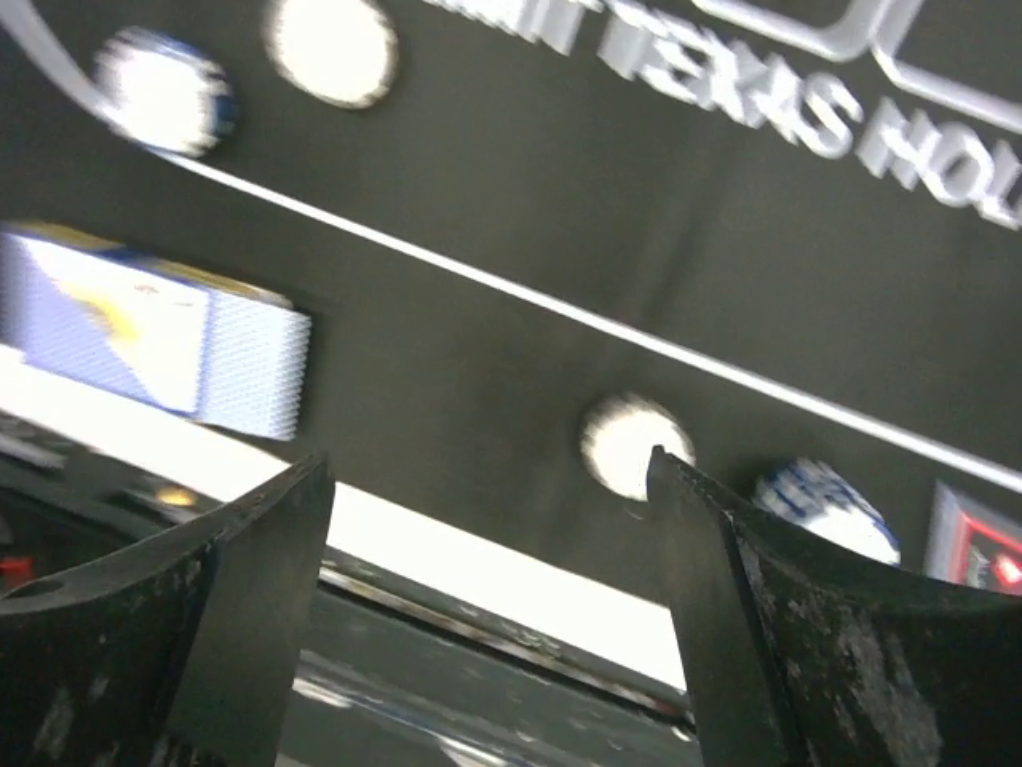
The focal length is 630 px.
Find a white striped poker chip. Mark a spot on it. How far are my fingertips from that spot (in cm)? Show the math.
Where the fingertips would meet: pixel (489, 469), depth ≈ 14.9 cm
White striped poker chip: pixel (168, 91), depth ≈ 25.0 cm
Ahead = object depth − fingertip depth = 25.0 − 14.9 = 10.1 cm
Right of the fingertips ≈ -13.4 cm
Down from the fingertips ≈ -13.8 cm
Distance = √(ahead² + right² + down²) = √(10.1² + (-13.4)² + (-13.8)²) = 21.7 cm
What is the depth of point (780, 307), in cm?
26.1
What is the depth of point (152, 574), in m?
0.080
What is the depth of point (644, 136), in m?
0.247
